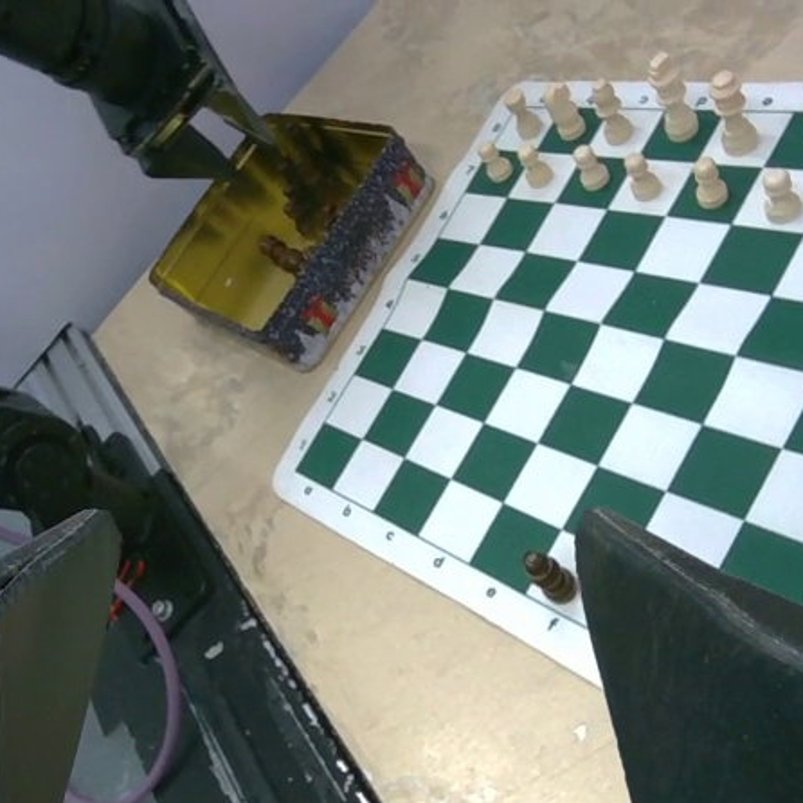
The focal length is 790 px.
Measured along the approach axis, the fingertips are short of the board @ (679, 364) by 19.2 cm.
